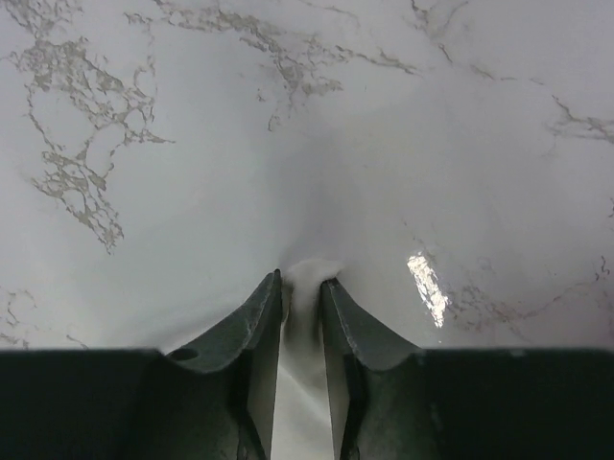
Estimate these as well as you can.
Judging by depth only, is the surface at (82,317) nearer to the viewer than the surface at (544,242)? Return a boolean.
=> False
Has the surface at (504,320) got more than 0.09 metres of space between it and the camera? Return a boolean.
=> True
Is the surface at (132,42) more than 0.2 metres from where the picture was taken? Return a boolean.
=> False
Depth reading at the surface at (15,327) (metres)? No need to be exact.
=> 0.17
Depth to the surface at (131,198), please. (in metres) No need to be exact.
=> 0.16
